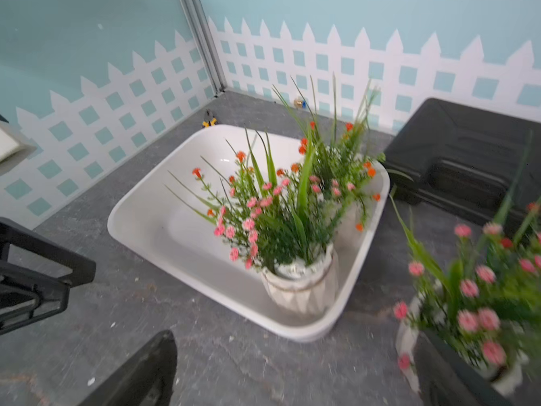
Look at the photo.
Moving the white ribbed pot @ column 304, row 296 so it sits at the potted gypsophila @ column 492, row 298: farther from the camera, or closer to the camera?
Closer.
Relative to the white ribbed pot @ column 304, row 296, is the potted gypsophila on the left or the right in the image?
Right.
